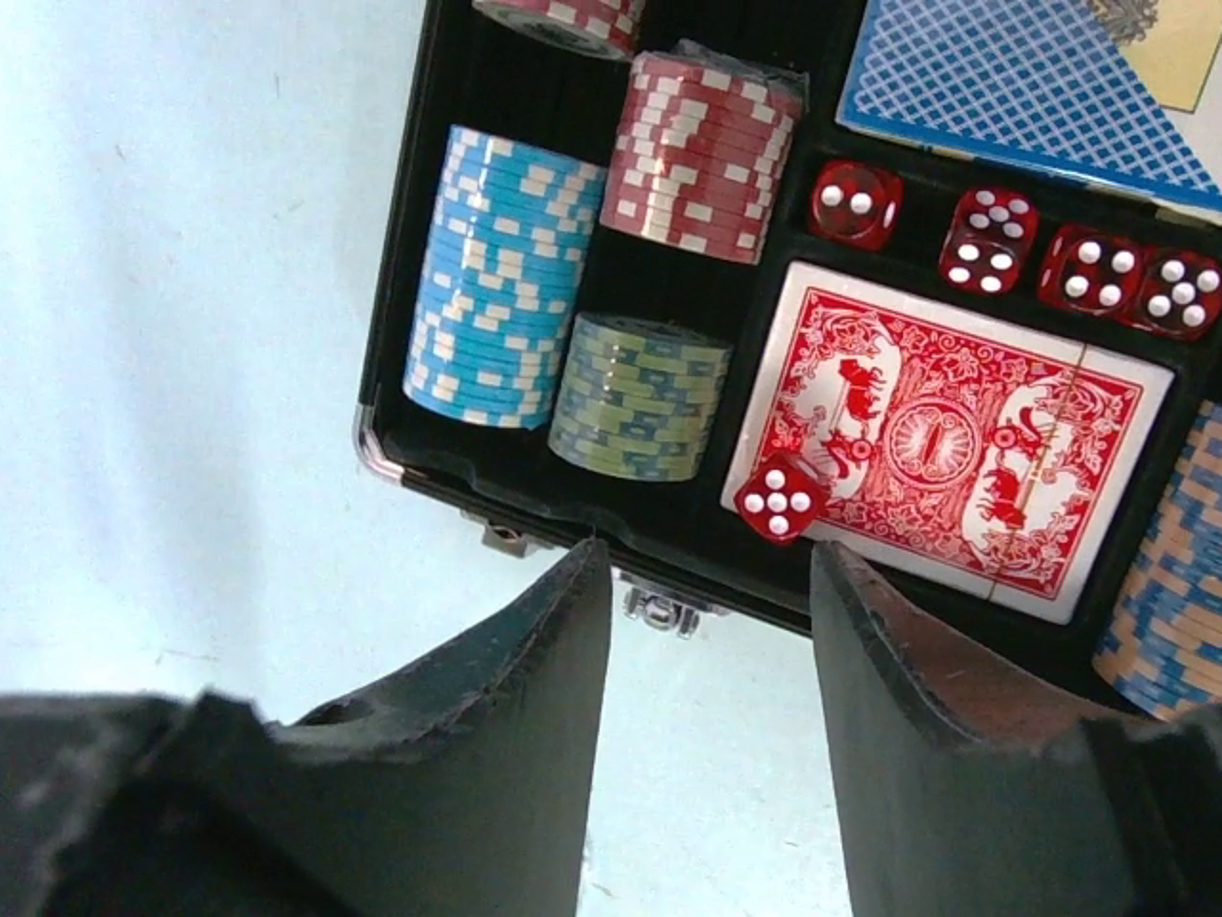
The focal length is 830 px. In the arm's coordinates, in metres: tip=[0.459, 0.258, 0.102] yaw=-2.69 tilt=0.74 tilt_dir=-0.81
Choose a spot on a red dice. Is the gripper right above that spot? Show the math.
Red dice: pixel (854, 211)
Spot straight below the gripper: (772, 490)
Error right in the picture ≈ 0.018 m
Error up in the picture ≈ 0.066 m
Picture right, in the arm's axes = (cos(yaw), sin(yaw)) = (cos(-2.69), sin(-2.69)) = (-0.900, -0.436)
Picture up, in the arm's axes = (-sin(yaw), cos(yaw)) = (0.436, -0.900)
Move = error right * picture right + error up * picture up = 0.018 * (-0.900, -0.436) + 0.066 * (0.436, -0.900) = (0.013, -0.067) m
New position = tip + move = (0.459, 0.258) + (0.013, -0.067) = (0.472, 0.191) m
Distance to move = sqrt(0.013^2 + (-0.067)^2) = 0.068 m
Lined up (within 0.02 m)? 0.068 >= 0.02, so no
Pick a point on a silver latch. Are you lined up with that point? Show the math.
Silver latch: pixel (673, 612)
Spot straight below the gripper: (772, 490)
Error right in the picture ≈ -0.026 m
Error up in the picture ≈ -0.033 m
Picture right, in the arm's axes = (cos(yaw), sin(yaw)) = (cos(-2.69), sin(-2.69)) = (-0.900, -0.436)
Picture up, in the arm's axes = (-sin(yaw), cos(yaw)) = (0.436, -0.900)
Move = error right * picture right + error up * picture up = -0.026 * (-0.900, -0.436) + (-0.033) * (0.436, -0.900) = (0.009, 0.041) m
New position = tip + move = (0.459, 0.258) + (0.009, 0.041) = (0.468, 0.299) m
Distance to move = sqrt(0.009^2 + 0.041^2) = 0.042 m
Lined up (within 0.02 m)? 0.042 >= 0.02, so no
